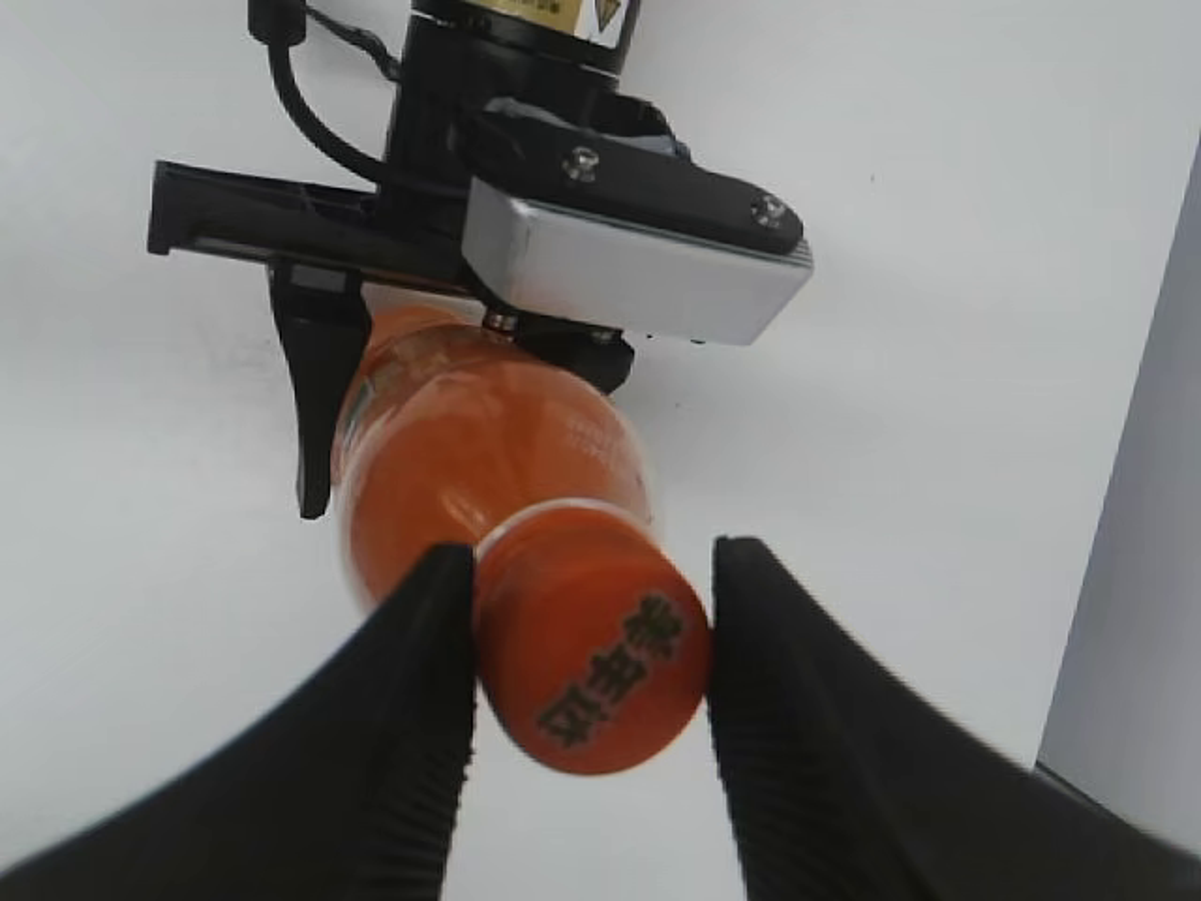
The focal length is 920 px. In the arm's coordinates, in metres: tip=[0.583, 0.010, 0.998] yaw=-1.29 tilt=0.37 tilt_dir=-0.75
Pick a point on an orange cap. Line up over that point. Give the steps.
Orange cap: pixel (597, 669)
Spot straight below the gripper: (597, 614)
Error right in the picture ~ -0.004 m
Error up in the picture ~ -0.001 m
Picture right, in the arm's axes = (cos(yaw), sin(yaw)) = (cos(-1.29), sin(-1.29)) = (0.277, -0.961)
Picture up, in the arm's axes = (-sin(yaw), cos(yaw)) = (0.961, 0.277)
Move = error right * picture right + error up * picture up = -0.004 * (0.277, -0.961) + (-0.001) * (0.961, 0.277) = (-0.002, 0.004) m
Target = tip + move = (0.583, 0.010) + (-0.002, 0.004) = (0.581, 0.014) m
Length of the move = sqrt((-0.002)**2 + 0.004**2) = 0.004 m
Lined up before moving (within 0.02 m)? 0.004 < 0.02, so yes
